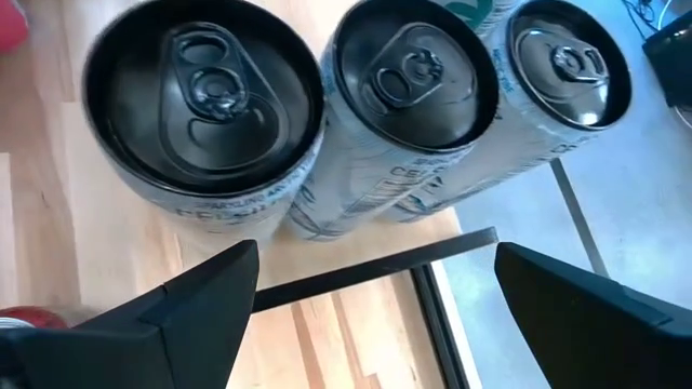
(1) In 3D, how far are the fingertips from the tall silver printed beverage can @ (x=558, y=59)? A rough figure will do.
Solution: 4 inches
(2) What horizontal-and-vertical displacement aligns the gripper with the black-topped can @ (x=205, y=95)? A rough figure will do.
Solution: 2 inches to the left; 2 inches up
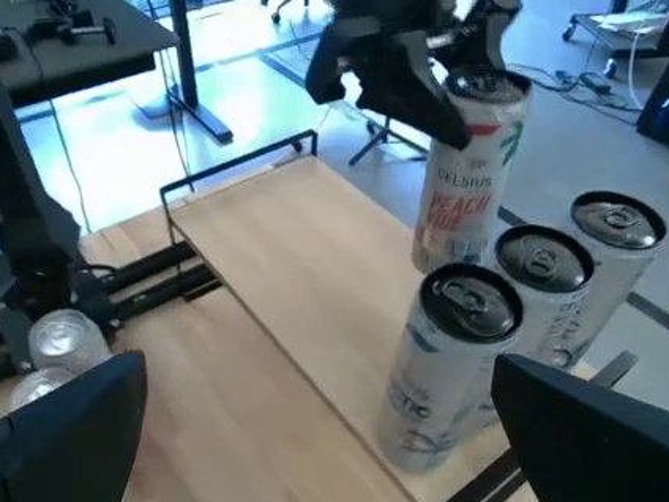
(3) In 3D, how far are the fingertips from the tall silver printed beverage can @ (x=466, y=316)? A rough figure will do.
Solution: 7 inches
